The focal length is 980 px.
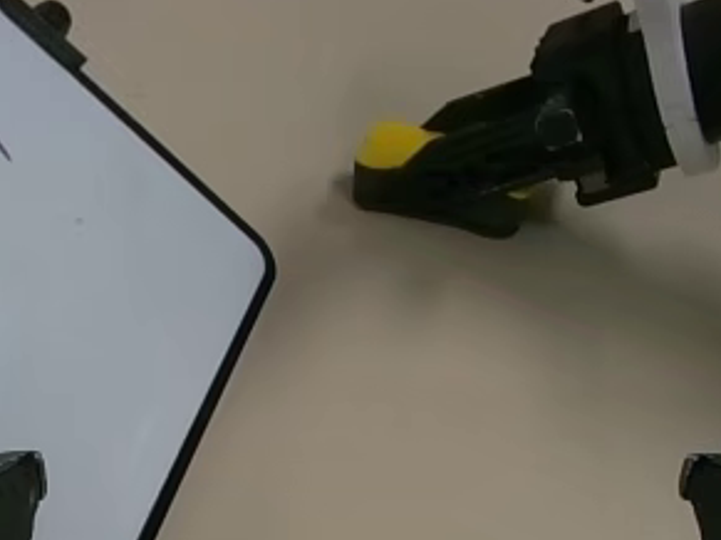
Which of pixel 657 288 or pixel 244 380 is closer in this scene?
pixel 244 380

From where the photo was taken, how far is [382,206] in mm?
394

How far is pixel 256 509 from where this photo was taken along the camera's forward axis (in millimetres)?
279

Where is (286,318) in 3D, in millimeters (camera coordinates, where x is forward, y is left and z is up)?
(341, 27, -18)

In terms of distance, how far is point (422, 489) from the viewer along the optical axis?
29.2 cm

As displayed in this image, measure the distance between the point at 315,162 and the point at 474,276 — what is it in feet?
0.295

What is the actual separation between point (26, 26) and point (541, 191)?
215 mm

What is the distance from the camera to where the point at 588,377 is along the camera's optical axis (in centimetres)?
33.6

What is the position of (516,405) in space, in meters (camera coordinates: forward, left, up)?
(0.322, -0.050, -0.045)

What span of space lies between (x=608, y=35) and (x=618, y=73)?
0.013m

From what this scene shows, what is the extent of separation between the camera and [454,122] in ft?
1.286

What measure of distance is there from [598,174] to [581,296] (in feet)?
0.149

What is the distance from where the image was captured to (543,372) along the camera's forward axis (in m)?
0.335

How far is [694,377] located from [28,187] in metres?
0.226

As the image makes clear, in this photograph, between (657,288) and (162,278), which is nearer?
(162,278)

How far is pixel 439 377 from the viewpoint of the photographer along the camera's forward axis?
329 mm

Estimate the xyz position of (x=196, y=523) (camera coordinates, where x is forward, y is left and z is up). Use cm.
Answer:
(27.1, 4.8, -7.3)

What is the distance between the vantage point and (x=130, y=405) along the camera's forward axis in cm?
26.1

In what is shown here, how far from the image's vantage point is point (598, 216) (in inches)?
16.13

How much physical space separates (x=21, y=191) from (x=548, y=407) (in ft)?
0.584
